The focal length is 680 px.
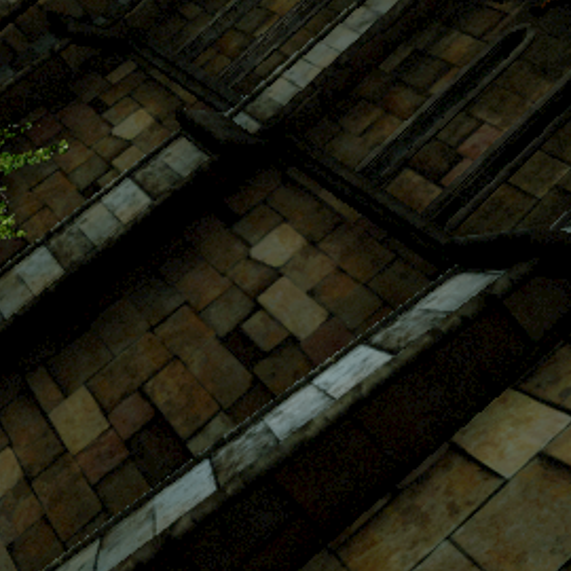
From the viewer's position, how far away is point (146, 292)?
6.99 metres

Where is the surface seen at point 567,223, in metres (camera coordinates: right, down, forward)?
(1.81, -0.40, 4.41)

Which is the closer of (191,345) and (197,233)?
(191,345)

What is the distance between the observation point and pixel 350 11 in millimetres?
7867

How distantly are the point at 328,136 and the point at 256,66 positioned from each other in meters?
1.71

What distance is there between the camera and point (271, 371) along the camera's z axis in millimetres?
6074

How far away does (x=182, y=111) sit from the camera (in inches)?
289

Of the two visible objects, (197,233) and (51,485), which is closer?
(51,485)

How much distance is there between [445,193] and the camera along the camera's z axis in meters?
6.67

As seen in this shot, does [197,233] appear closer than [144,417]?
No

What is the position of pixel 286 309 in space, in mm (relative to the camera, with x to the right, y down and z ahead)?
(1, 237, 6419)

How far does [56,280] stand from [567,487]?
5.20 m

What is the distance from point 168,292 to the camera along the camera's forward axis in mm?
6919

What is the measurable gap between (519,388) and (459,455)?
1.70 ft

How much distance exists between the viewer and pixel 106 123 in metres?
8.85

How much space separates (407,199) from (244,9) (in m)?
4.20

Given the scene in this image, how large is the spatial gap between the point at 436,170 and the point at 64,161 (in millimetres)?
4693

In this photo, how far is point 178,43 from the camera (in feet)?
31.1

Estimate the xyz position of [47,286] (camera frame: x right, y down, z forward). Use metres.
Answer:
(-2.37, 0.02, 6.68)

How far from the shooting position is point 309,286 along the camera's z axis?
650 centimetres

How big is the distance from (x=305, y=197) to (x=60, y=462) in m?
3.57
